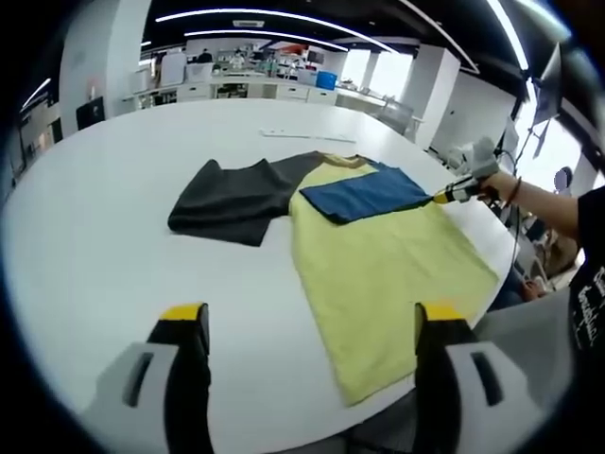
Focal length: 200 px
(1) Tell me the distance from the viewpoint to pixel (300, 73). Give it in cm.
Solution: 235.7 cm.
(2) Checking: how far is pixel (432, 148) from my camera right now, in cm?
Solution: 406.2 cm.
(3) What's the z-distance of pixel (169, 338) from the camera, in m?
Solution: 0.061 m.
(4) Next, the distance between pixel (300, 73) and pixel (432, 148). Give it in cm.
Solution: 366.1 cm.
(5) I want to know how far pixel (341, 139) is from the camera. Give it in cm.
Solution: 57.6 cm.
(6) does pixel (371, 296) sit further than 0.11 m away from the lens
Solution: Yep.
